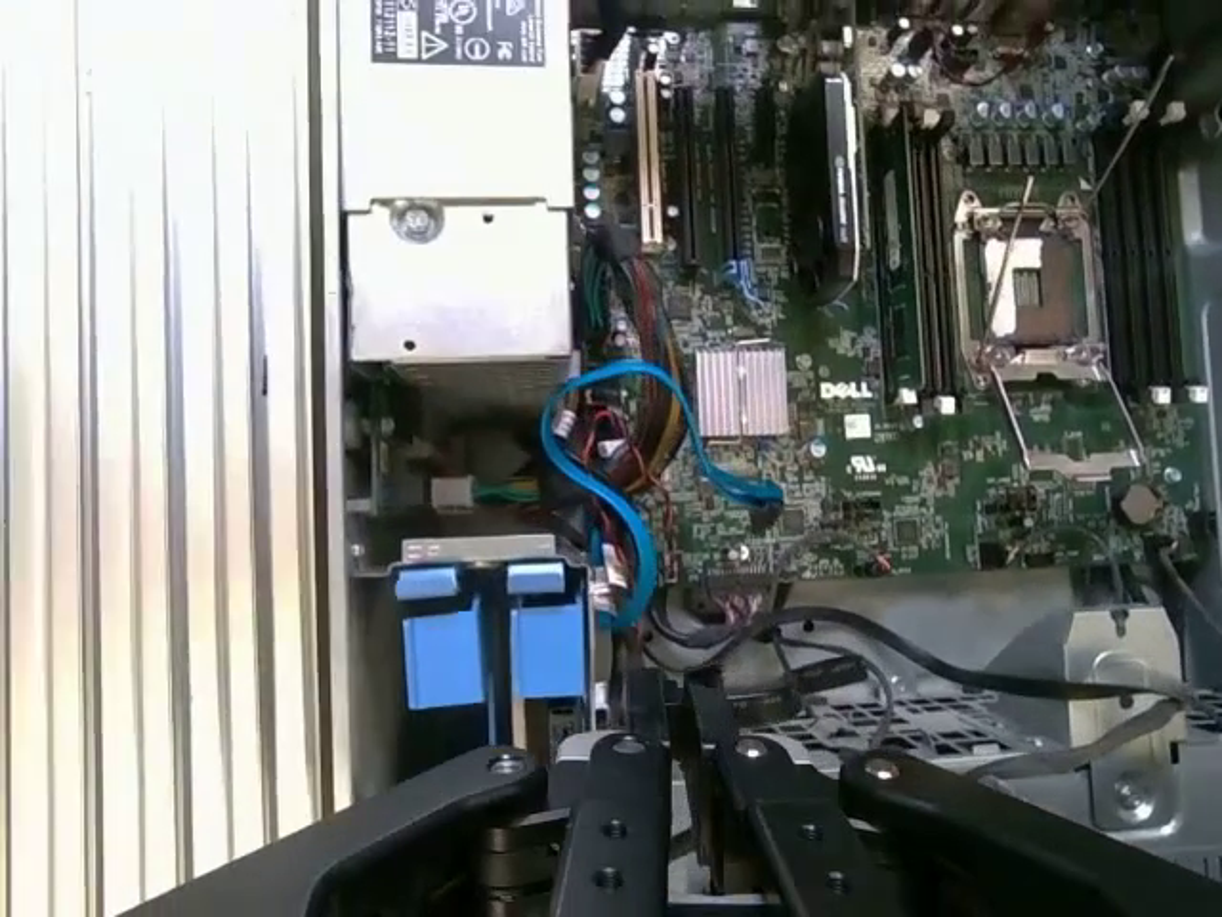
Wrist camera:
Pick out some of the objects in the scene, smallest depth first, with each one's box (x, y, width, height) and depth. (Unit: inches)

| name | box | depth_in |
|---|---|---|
| blue plastic drive bracket | [395, 567, 90, 144] | 8.5 |
| blue plastic drive bracket | [512, 600, 76, 99] | 8.6 |
| black cable | [966, 699, 218, 80] | 10.1 |
| white ridged metal panel | [0, 0, 323, 917] | 13.8 |
| black cable | [649, 596, 94, 54] | 13.9 |
| white ridged metal panel | [695, 348, 94, 91] | 14.2 |
| black memory slot | [869, 122, 57, 277] | 14.4 |
| black memory slot | [666, 86, 35, 181] | 14.4 |
| black memory slot | [712, 88, 31, 176] | 14.7 |
| green motherboard | [611, 25, 598, 558] | 14.8 |
| black memory slot | [913, 139, 42, 255] | 14.8 |
| black memory slot | [1098, 132, 90, 265] | 15.4 |

